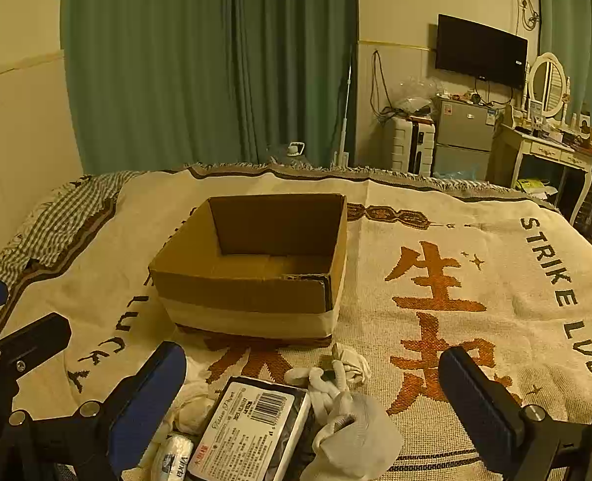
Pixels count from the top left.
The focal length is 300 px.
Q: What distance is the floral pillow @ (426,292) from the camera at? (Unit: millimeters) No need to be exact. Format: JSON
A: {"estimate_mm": null}
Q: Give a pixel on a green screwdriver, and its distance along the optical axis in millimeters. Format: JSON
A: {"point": null, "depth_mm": null}
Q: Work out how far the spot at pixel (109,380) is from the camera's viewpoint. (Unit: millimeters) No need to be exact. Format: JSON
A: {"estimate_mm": 295}
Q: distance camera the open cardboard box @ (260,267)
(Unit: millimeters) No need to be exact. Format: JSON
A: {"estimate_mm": 479}
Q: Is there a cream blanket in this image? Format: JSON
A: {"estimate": true}
